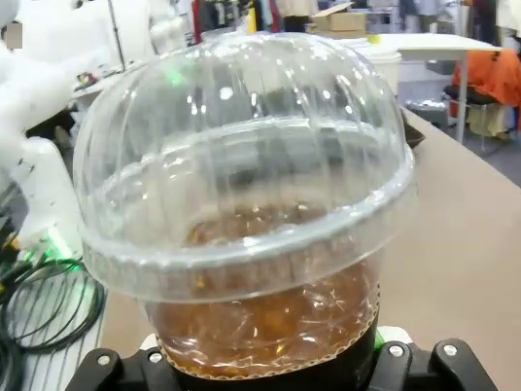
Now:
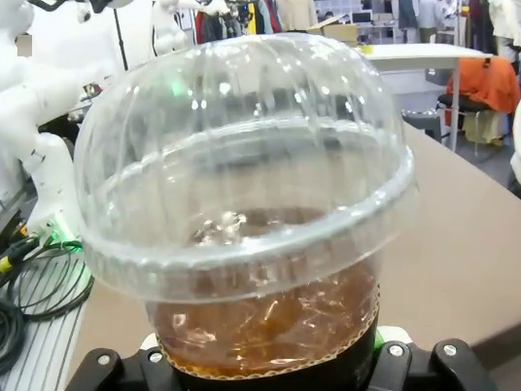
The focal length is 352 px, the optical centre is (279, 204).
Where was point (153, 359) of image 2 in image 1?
on the gripper
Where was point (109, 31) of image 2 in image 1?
[103, 18]
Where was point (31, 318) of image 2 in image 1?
[28, 350]
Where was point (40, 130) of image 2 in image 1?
[28, 135]
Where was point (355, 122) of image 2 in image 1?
moved
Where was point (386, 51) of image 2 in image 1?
[393, 41]
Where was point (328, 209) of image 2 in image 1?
moved
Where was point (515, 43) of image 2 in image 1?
[520, 34]
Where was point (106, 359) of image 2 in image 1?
on the gripper
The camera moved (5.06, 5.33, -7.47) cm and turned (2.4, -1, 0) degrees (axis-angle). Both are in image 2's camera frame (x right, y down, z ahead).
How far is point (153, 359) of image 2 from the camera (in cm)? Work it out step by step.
In image 1: it moves with the camera, so can't triangulate
Depth ≈ 9.7 cm
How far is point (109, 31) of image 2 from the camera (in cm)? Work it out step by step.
In image 1: (103, 18)
Lens distortion: too large to triangulate
Depth ≈ 214.8 cm
